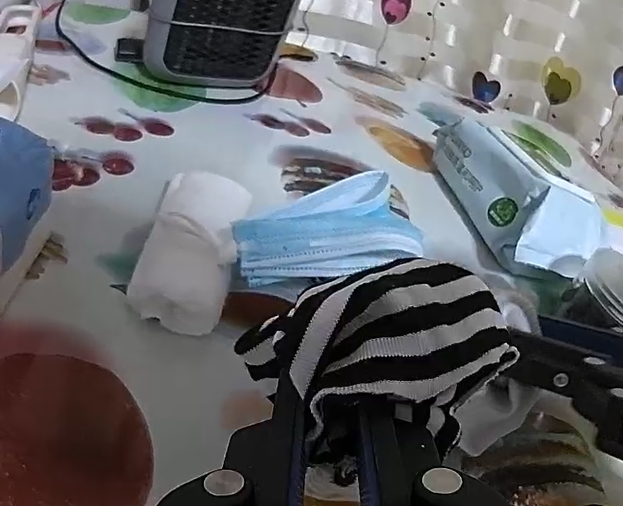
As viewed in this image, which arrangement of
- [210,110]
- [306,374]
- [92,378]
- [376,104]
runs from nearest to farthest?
[306,374] < [92,378] < [210,110] < [376,104]

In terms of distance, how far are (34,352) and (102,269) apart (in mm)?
58

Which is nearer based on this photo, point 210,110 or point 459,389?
point 459,389

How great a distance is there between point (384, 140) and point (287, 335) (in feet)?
1.187

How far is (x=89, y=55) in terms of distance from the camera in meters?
0.395

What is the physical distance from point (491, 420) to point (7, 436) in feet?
0.611

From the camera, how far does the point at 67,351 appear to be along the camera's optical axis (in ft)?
0.631

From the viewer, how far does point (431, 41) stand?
639mm

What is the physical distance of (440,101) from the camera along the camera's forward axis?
591 mm

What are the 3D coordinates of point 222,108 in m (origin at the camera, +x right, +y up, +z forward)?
(-0.072, 0.116, 0.392)

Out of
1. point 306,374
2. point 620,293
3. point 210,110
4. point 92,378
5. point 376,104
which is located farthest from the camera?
point 376,104

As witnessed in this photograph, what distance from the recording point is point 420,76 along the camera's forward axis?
0.669 m

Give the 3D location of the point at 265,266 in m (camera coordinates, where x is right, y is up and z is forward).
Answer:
(-0.021, -0.006, 0.226)

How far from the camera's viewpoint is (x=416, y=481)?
77mm

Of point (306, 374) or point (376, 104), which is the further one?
point (376, 104)

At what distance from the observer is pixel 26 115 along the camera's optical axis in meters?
0.300

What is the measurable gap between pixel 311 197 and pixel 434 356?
0.139 meters

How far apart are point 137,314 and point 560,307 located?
0.831 feet

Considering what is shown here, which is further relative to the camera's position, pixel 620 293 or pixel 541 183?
pixel 541 183

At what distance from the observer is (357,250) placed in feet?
0.719

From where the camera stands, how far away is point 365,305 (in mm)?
108

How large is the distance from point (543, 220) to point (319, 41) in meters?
0.400

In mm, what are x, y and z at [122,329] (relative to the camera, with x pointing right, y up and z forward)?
(-83, -34, 210)
